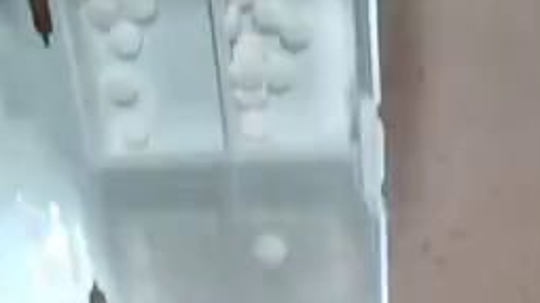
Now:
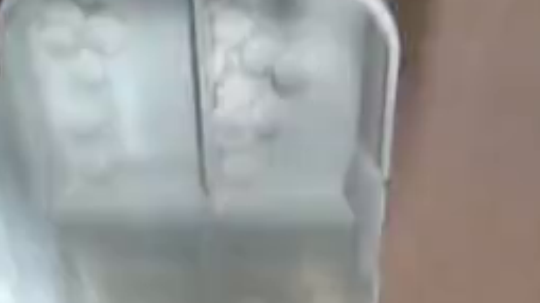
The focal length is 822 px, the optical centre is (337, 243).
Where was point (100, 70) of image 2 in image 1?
[137, 39]
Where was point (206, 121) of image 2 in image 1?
[224, 78]
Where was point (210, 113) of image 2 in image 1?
[227, 69]
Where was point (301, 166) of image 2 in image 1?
[309, 118]
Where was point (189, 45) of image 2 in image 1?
[206, 5]
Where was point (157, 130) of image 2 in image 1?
[185, 92]
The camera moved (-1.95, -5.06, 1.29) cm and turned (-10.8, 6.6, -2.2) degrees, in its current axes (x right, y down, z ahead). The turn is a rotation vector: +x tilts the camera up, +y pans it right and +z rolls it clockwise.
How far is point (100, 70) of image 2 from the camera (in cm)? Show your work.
In image 1: (137, 39)
Lens distortion: small
With the camera's turn undone = (137, 39) rotated by (10.8, -6.6, 2.2) degrees = (27, -158)
Parallax in y = -158 - 70 = -228 px
Pixels from centre = -158 - 243 = -401 px
Depth = (focal length * move down - pixels from centre * move ahead) / parallax = (822 * (-5.06) - (-401) * 1.29) / (-228) = (-4159.32 - (-517.29)) / (-228) = -3642.03 / (-228) = 16.0 cm
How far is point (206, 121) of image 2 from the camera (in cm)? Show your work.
In image 1: (224, 78)
Lens distortion: small
With the camera's turn undone = (224, 78) rotated by (10.8, -6.6, 2.2) degrees = (126, -104)
Parallax in y = -104 - 121 = -225 px
Pixels from centre = -104 - 243 = -347 px
Depth = (focal length * move down - pixels from centre * move ahead) / parallax = (822 * (-5.06) - (-347) * 1.29) / (-225) = (-4159.32 - (-447.63)) / (-225) = -3711.69 / (-225) = 16.5 cm
